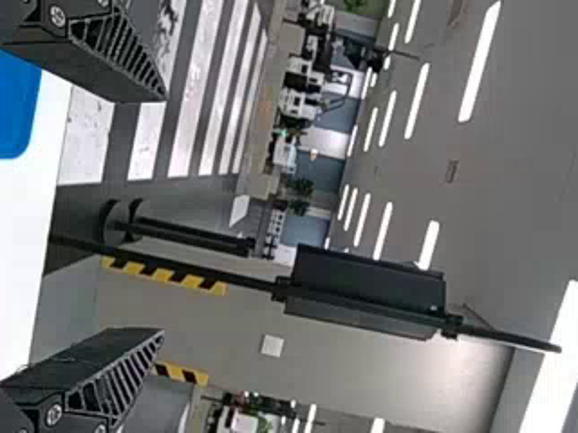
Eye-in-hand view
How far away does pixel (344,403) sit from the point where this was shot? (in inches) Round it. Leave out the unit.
95
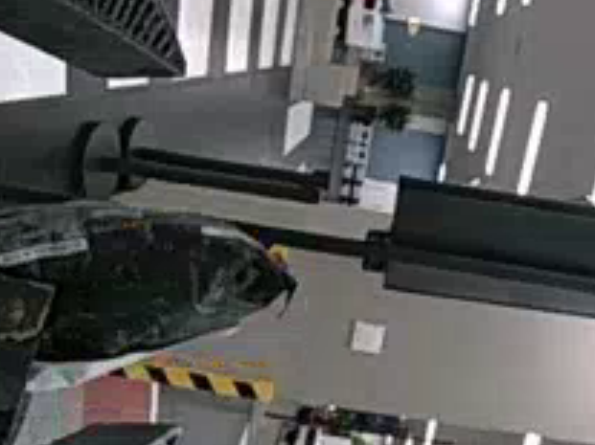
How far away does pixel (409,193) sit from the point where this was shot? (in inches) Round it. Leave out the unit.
67
